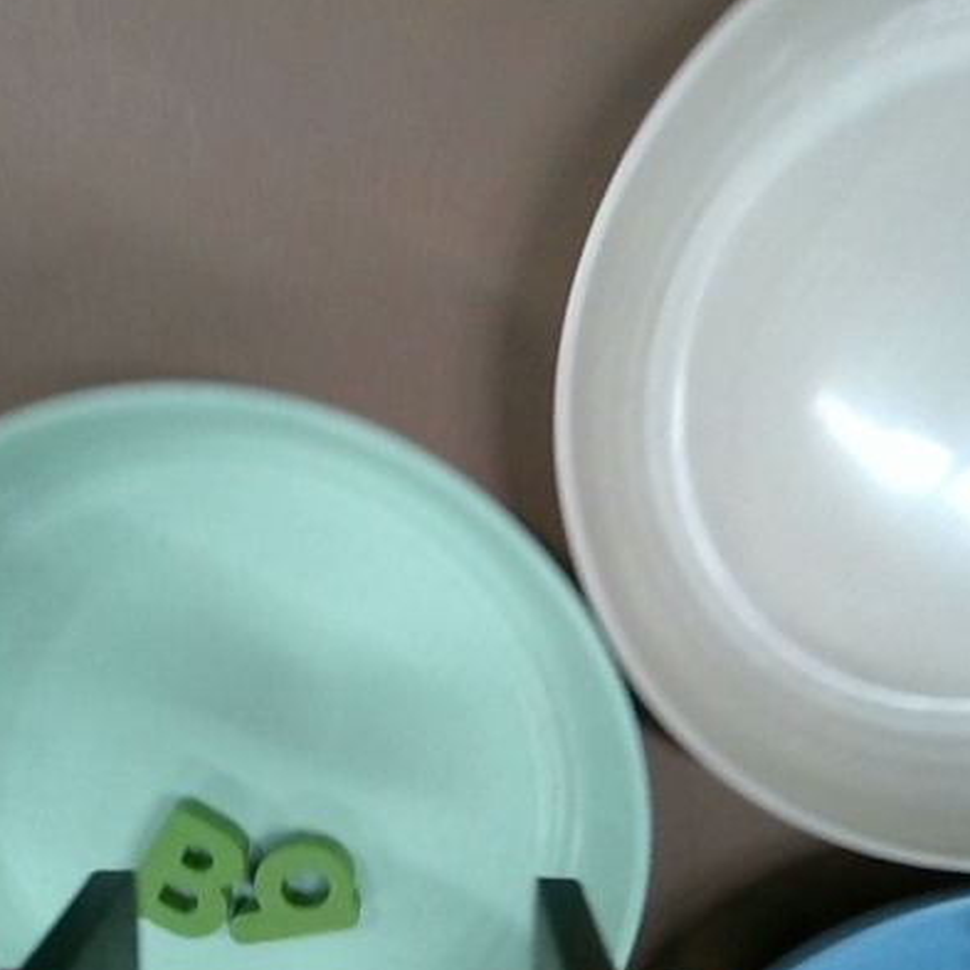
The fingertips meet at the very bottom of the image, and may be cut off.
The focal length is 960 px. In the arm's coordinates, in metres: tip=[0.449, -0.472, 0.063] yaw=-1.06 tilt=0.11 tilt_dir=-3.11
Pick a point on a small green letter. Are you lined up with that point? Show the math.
Small green letter: at (307, 894)
Spot straight below the gripper: (364, 798)
Error right in the image ≈ -0.014 m
Error up in the image ≈ -0.023 m
Image right, in the arm's axes = (cos(yaw), sin(yaw)) = (cos(-1.06), sin(-1.06)) = (0.489, -0.872)
Image up, in the arm's axes = (-sin(yaw), cos(yaw)) = (0.872, 0.489)
Move = error right × image right + error up × image up = -0.014 × (0.489, -0.872) + (-0.023) × (0.872, 0.489) = (-0.027, 0.001) m
Target = tip + move = (0.449, -0.472) + (-0.027, 0.001) = (0.422, -0.471) m
Length of the move = √((-0.027)² + 0.001²) = 0.027 m
Lined up (within 0.02 m)? 0.027 ≥ 0.02, so no
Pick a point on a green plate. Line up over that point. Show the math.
Green plate: at (149, 596)
Spot straight below the gripper: (364, 798)
Error right in the image ≈ -0.049 m
Error up in the image ≈ 0.050 m
Image right, in the arm's axes = (cos(yaw), sin(yaw)) = (cos(-1.06), sin(-1.06)) = (0.489, -0.872)
Image up, in the arm's axes = (-sin(yaw), cos(yaw)) = (0.872, 0.489)
Move = error right × image right + error up × image up = -0.049 × (0.489, -0.872) + 0.050 × (0.872, 0.489) = (0.020, 0.067) m
Target = tip + move = (0.449, -0.472) + (0.020, 0.067) = (0.469, -0.405) m
Length of the move = √(0.020² + 0.067²) = 0.070 m
Already lined up (within 0.02 m)? 0.070 ≥ 0.02, so no
